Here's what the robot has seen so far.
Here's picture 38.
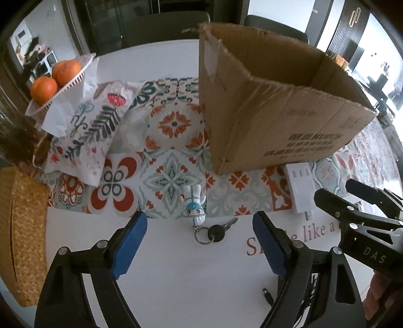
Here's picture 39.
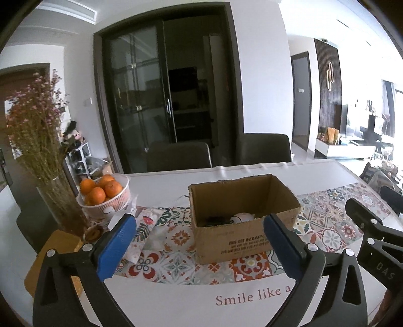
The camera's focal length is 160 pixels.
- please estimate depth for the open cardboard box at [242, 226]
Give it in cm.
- 26.9 centimeters
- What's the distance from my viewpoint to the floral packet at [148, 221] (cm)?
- 43.1 centimeters
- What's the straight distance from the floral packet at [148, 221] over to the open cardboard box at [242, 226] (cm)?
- 28.7 centimeters
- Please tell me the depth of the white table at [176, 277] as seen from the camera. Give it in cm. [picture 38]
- 16.0 centimeters
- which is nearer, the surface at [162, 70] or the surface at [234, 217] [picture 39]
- The surface at [234, 217]
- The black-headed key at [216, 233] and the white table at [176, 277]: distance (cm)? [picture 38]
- 7.8 centimeters
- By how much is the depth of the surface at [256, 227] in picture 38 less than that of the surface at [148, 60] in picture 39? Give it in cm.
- 116.0 centimeters
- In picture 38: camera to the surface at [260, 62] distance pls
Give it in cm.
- 18.3 centimeters
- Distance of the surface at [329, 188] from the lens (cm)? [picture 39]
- 51.2 centimeters
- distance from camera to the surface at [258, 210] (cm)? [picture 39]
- 45.2 centimeters
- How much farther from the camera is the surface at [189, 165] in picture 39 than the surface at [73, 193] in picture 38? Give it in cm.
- 64.3 centimeters
